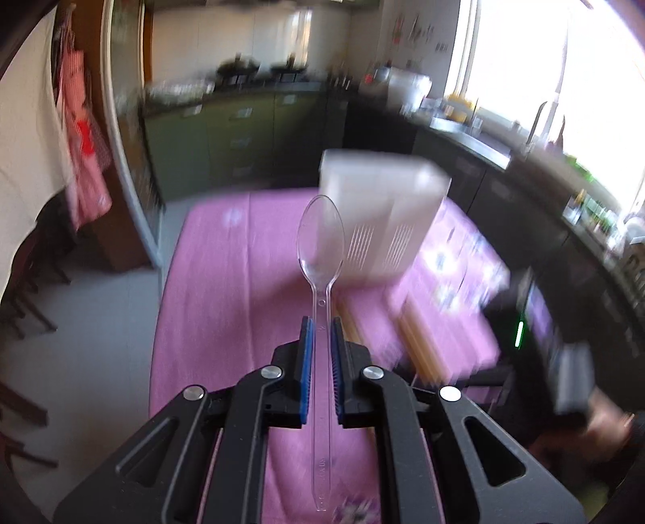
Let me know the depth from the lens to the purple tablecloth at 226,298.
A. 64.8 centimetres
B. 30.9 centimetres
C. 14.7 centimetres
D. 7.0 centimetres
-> B
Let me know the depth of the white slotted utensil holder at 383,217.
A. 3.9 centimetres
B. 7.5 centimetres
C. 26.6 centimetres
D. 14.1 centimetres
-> C
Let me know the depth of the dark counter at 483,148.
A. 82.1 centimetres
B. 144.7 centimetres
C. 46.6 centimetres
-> A
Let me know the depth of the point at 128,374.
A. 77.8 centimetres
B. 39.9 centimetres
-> A
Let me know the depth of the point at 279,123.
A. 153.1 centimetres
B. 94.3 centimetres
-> A
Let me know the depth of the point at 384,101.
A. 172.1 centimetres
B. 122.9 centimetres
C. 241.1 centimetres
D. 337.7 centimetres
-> B
